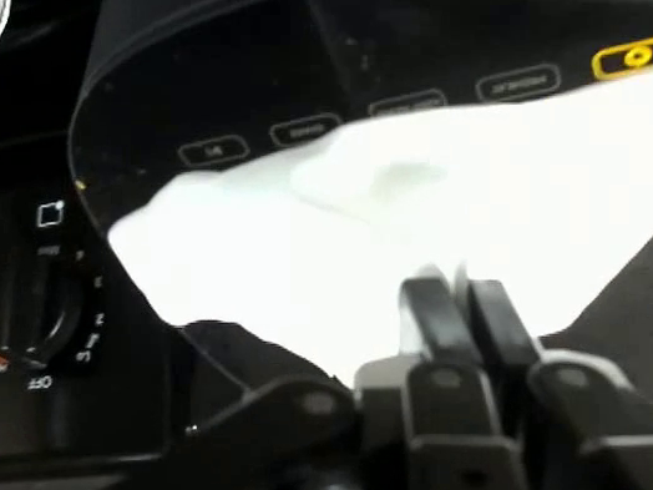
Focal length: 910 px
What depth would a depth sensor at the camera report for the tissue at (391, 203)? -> 19.5 centimetres
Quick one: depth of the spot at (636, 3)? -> 23.9 centimetres
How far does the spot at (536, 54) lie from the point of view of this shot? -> 25.3 centimetres
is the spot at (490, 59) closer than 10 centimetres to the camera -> nope
